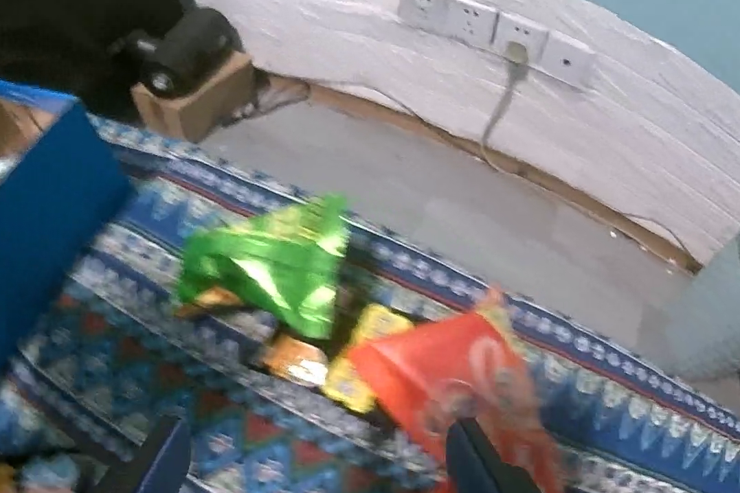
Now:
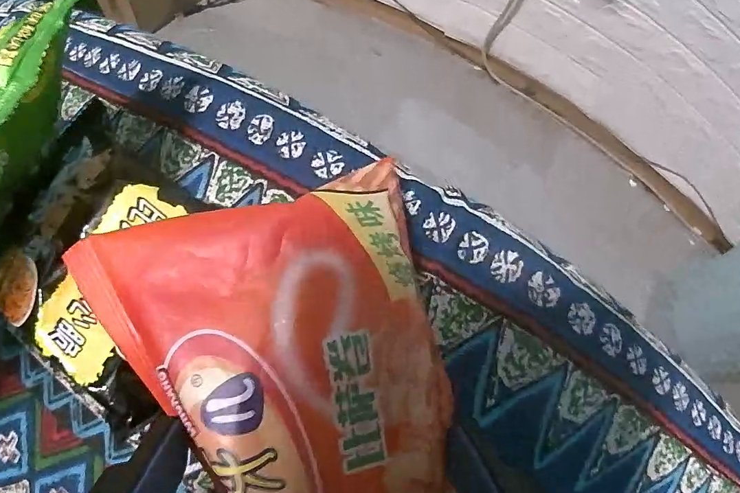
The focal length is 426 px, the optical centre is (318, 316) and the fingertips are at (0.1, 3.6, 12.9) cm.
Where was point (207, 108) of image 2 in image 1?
[386, 256]
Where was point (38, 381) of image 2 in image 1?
[292, 423]
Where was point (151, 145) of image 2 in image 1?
[354, 278]
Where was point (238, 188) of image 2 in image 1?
[411, 301]
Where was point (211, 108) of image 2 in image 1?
[389, 256]
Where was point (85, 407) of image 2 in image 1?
[330, 433]
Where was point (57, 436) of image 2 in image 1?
[309, 455]
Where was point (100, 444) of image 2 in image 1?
[341, 453]
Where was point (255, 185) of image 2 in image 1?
[419, 299]
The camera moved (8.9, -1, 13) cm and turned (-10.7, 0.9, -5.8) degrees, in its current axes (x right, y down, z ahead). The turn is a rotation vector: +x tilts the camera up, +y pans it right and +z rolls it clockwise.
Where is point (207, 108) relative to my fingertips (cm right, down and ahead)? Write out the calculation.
Same point in image 1: (386, 256)
Lens distortion: too large to triangulate
Depth ≈ 14.0 cm
Right of the camera ≈ -4.1 cm
Down from the camera ≈ -7.7 cm
Offset = (right, down, depth) - fingertips = (-4.1, -7.7, 14.0) - (0.1, 3.6, 12.9) = (-4.2, -11.3, 1.1) cm
Between the fingers? no
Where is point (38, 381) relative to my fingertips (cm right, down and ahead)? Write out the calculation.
Same point in image 1: (292, 423)
Lens distortion: too large to triangulate
Depth ≈ 14.5 cm
Right of the camera ≈ -11.4 cm
Down from the camera ≈ 2.7 cm
Offset = (right, down, depth) - fingertips = (-11.4, 2.7, 14.5) - (0.1, 3.6, 12.9) = (-11.5, -0.9, 1.6) cm
Between the fingers? no
